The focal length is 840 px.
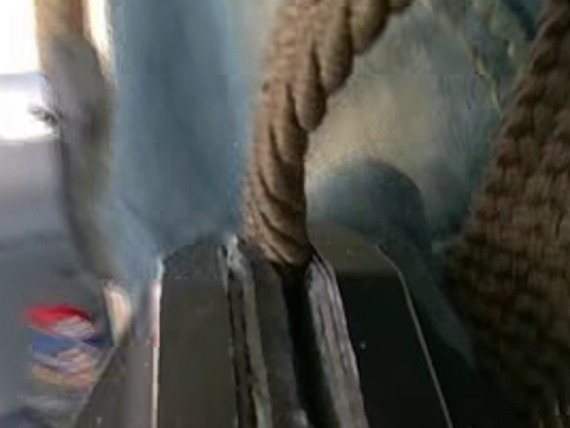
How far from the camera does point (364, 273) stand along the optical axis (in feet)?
0.25

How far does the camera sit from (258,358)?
0.07 m

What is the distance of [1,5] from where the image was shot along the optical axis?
0.78m

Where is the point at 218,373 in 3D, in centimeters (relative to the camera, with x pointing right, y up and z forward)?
(-0.5, -1.2, 6.4)

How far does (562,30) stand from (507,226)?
0.02 metres

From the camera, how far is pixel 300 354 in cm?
7.0

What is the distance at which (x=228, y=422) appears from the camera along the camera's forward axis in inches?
2.40

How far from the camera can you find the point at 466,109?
0.377ft

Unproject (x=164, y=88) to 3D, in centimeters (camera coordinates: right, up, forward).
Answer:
(-4.6, 4.7, 31.3)

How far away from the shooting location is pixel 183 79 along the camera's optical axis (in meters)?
0.30

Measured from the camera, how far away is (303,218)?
0.08 m

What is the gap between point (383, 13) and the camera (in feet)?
0.22

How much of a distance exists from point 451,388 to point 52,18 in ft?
2.06

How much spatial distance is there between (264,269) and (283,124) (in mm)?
13

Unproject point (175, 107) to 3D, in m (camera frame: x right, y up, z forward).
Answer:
(-0.042, 0.040, 0.312)
